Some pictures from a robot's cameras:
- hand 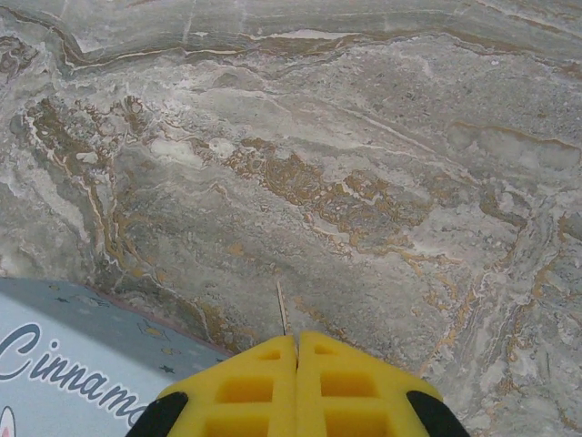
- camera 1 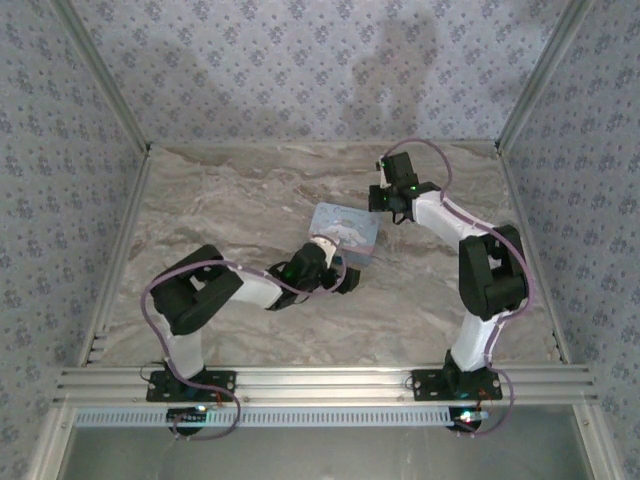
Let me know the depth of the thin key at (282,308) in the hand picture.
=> About 196 mm
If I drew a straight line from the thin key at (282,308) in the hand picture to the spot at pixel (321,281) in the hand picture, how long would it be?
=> About 26 mm
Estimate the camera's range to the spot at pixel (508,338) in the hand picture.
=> About 177 mm
